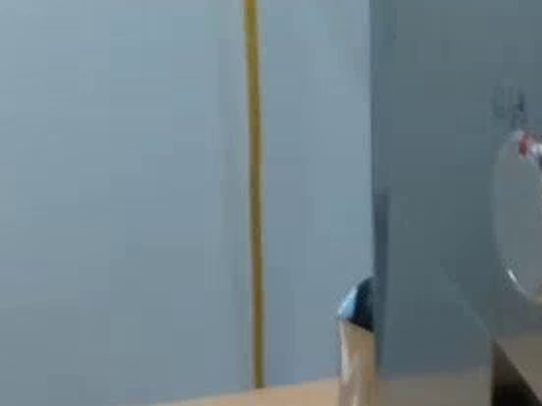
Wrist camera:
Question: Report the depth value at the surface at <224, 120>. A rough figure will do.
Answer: Its depth is about 44 inches.

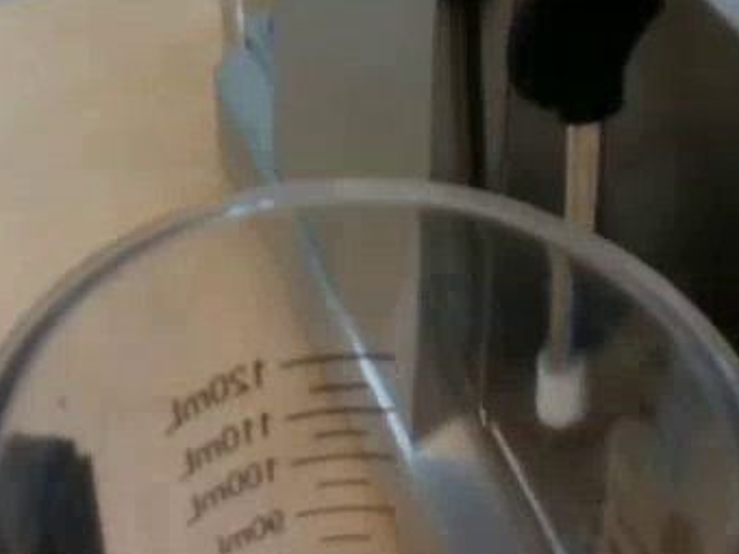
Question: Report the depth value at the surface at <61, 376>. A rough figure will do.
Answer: Its depth is about 4 inches.

